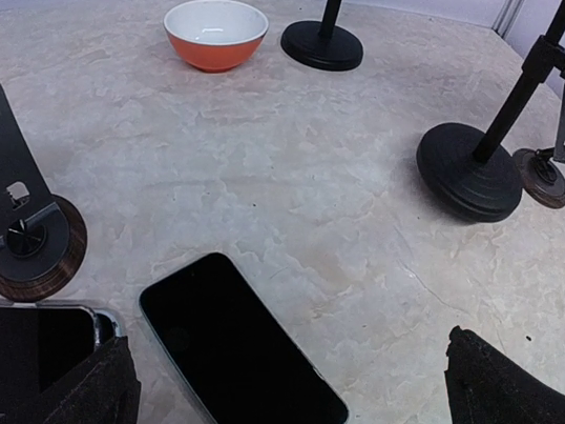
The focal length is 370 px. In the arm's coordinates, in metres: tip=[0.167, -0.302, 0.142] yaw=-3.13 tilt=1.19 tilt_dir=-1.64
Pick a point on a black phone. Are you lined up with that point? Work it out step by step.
Black phone: at (239, 363)
Spot straight below the gripper: (250, 405)
Offset right in the picture ≈ -0.007 m
Offset up in the picture ≈ 0.027 m
Picture right, in the arm's axes = (cos(yaw), sin(yaw)) = (cos(-3.13), sin(-3.13)) = (-1.000, -0.012)
Picture up, in the arm's axes = (-sin(yaw), cos(yaw)) = (0.012, -1.000)
Move = offset right × picture right + offset up × picture up = -0.007 × (-1.000, -0.012) + 0.027 × (0.012, -1.000) = (0.007, -0.027) m
Target = tip + move = (0.167, -0.302) + (0.007, -0.027) = (0.174, -0.329) m
Length of the move = √(0.007² + (-0.027)²) = 0.028 m
Lined up (within 0.02 m)? 0.028 ≥ 0.02, so no
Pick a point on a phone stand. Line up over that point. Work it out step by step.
Phone stand: at (2, 177)
Spot straight below the gripper: (250, 405)
Offset right in the picture ≈ -0.161 m
Offset up in the picture ≈ 0.093 m
Picture right, in the arm's axes = (cos(yaw), sin(yaw)) = (cos(-3.13), sin(-3.13)) = (-1.000, -0.012)
Picture up, in the arm's axes = (-sin(yaw), cos(yaw)) = (0.012, -1.000)
Move = offset right × picture right + offset up × picture up = -0.161 × (-1.000, -0.012) + 0.093 × (0.012, -1.000) = (0.162, -0.091) m
Target = tip + move = (0.167, -0.302) + (0.162, -0.091) = (0.329, -0.393) m
Length of the move = √(0.162² + (-0.091)²) = 0.186 m
Lined up before moving (within 0.02 m)? 0.186 ≥ 0.02, so no
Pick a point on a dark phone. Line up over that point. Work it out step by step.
Dark phone: at (8, 352)
Spot straight below the gripper: (250, 405)
Offset right in the picture ≈ -0.152 m
Offset up in the picture ≈ 0.005 m
Picture right, in the arm's axes = (cos(yaw), sin(yaw)) = (cos(-3.13), sin(-3.13)) = (-1.000, -0.012)
Picture up, in the arm's axes = (-sin(yaw), cos(yaw)) = (0.012, -1.000)
Move = offset right × picture right + offset up × picture up = -0.152 × (-1.000, -0.012) + 0.005 × (0.012, -1.000) = (0.152, -0.003) m
Target = tip + move = (0.167, -0.302) + (0.152, -0.003) = (0.319, -0.305) m
Length of the move = √(0.152² + (-0.003)²) = 0.152 m
Lined up before moving (within 0.02 m)? 0.152 ≥ 0.02, so no
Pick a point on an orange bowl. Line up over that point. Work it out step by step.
Orange bowl: at (237, 24)
Spot straight below the gripper: (250, 405)
Offset right in the picture ≈ -0.039 m
Offset up in the picture ≈ 0.394 m
Picture right, in the arm's axes = (cos(yaw), sin(yaw)) = (cos(-3.13), sin(-3.13)) = (-1.000, -0.012)
Picture up, in the arm's axes = (-sin(yaw), cos(yaw)) = (0.012, -1.000)
Move = offset right × picture right + offset up × picture up = -0.039 × (-1.000, -0.012) + 0.394 × (0.012, -1.000) = (0.044, -0.394) m
Target = tip + move = (0.167, -0.302) + (0.044, -0.394) = (0.211, -0.696) m
Length of the move = √(0.044² + (-0.394)²) = 0.396 m
Lined up before moving (within 0.02 m)? 0.396 ≥ 0.02, so no
